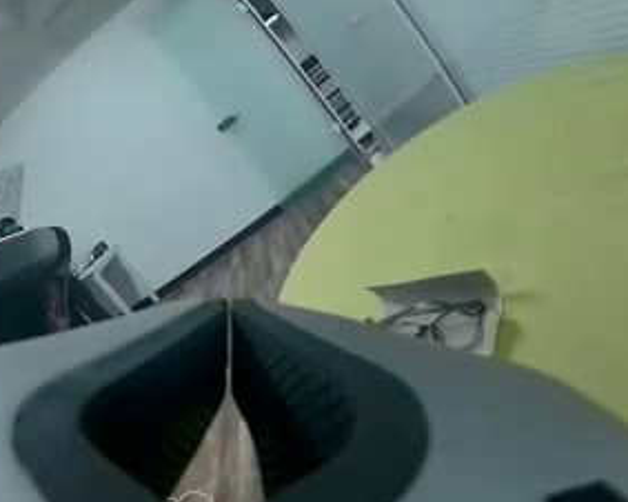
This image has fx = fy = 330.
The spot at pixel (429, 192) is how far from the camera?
63.4 cm
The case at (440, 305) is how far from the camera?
42.4 cm
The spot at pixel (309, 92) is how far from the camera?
276.9 cm
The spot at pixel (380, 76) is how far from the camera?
139.5 cm
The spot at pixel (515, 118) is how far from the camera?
59.8 cm
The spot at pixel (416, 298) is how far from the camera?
45.6 cm
